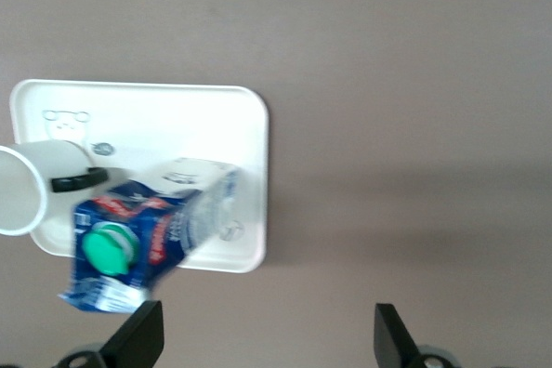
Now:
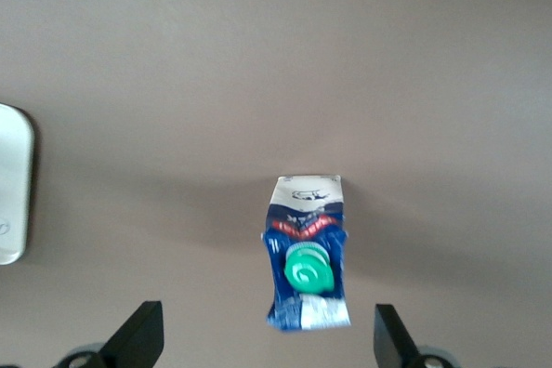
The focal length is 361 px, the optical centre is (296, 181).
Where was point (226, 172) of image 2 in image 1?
[498, 105]
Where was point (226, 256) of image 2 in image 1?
[504, 208]
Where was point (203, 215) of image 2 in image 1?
[472, 164]
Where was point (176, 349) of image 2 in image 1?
[447, 334]
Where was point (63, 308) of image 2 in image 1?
[308, 312]
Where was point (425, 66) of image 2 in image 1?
out of view
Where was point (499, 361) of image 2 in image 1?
out of view
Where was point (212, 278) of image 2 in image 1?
[488, 238]
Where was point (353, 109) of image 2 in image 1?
out of view
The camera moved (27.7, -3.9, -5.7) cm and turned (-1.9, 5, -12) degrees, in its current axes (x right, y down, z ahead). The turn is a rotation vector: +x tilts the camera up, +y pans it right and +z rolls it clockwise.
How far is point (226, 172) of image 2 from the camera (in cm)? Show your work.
Same point in image 1: (498, 105)
Lens distortion: small
With the camera's turn undone = (498, 105) rotated by (1.9, -5, 12) degrees = (472, 135)
Shift in x = 472 − 226 = 246 px
Pixels from centre = 472 − 296 = 176 px
Depth = (focal length × move right − pixels from centre × move ahead) / shift = (361 × 27.7 − 176 × (-5.7)) / 246 = (9999.7 − (-1003.2)) / 246 = 11002.9 / 246 = 44.7 cm
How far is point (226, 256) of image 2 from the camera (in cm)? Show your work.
Same point in image 1: (504, 208)
Lens distortion: small
With the camera's turn undone = (504, 208) rotated by (1.9, -5, 12) degrees = (455, 233)
Shift in x = 455 − 226 = 229 px
Pixels from centre = 455 − 296 = 159 px
Depth = (focal length × move right − pixels from centre × move ahead) / shift = (361 × 27.7 − 159 × (-5.7)) / 229 = (9999.7 − (-906.3)) / 229 = 10906 / 229 = 47.6 cm
